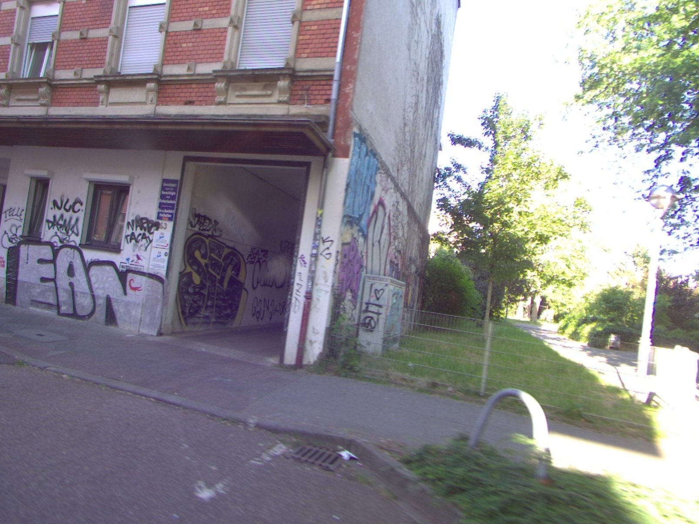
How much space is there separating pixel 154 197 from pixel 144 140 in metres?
1.07

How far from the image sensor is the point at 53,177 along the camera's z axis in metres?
8.99

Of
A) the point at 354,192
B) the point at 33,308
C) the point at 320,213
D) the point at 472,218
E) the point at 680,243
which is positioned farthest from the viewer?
the point at 680,243

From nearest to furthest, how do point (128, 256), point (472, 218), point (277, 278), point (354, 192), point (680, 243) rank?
point (354, 192)
point (128, 256)
point (277, 278)
point (472, 218)
point (680, 243)

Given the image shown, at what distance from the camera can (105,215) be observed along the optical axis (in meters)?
9.20

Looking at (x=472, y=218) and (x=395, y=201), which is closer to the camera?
(x=395, y=201)

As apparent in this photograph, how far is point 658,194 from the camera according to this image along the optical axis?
7294mm

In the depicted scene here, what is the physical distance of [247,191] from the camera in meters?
10.3

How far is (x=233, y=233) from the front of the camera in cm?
993

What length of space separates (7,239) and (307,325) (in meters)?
7.44

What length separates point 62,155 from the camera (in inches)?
353

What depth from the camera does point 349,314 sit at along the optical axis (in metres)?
7.05

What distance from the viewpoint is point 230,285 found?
1010 centimetres

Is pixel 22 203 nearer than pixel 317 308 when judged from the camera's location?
No

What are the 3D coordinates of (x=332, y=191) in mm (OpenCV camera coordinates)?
(-293, -1121, 7171)

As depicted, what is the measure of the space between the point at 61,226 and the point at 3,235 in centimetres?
180

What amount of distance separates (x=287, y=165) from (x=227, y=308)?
13.6 feet

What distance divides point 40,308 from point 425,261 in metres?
13.0

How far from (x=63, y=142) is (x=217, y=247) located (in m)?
3.56

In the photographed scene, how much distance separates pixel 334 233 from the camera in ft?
23.4

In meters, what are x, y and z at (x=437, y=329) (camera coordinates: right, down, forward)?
(3.88, 2.89, 19.36)

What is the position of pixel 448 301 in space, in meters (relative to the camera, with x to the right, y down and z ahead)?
(4.33, 1.69, 19.07)

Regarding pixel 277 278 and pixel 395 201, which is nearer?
pixel 395 201
